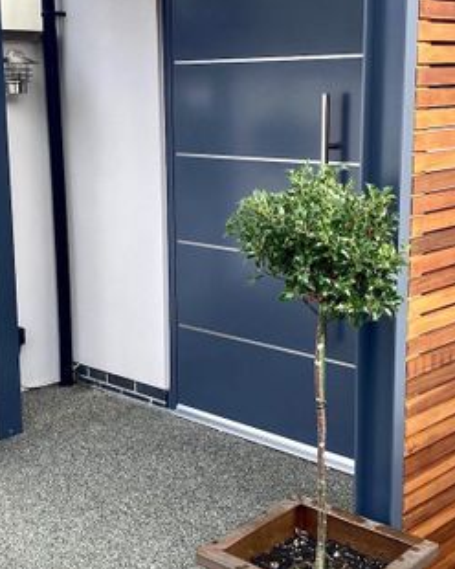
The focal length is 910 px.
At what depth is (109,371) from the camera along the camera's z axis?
4.88 metres

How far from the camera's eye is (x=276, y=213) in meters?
2.16

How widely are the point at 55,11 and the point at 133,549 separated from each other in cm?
274

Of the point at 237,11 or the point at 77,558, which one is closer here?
the point at 77,558

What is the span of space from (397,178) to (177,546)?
1.63 m

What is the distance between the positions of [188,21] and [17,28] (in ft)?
3.68

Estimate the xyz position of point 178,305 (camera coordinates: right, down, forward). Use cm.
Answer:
(-24, 10, 448)

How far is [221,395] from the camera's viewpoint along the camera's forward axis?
4.37 m

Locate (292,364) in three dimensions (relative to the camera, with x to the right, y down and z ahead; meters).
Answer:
(0.29, 0.35, 4.03)

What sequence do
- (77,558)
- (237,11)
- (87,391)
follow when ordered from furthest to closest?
1. (87,391)
2. (237,11)
3. (77,558)

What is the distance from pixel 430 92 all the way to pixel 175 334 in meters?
2.43

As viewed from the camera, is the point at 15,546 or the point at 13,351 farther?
the point at 13,351

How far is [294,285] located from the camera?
2.16 metres

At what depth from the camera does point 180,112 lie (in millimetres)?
4278

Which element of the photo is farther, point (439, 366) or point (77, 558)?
point (77, 558)

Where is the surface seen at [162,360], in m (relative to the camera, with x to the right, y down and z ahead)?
(-0.33, 0.38, 4.60)

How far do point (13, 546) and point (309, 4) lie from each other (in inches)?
93.0

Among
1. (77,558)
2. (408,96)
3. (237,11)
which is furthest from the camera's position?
(237,11)

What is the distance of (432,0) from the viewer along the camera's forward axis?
7.55 feet

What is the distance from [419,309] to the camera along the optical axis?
250 cm

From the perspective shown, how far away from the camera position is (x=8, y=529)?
3.39 metres

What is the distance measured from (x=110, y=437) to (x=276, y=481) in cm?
88

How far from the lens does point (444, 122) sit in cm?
243
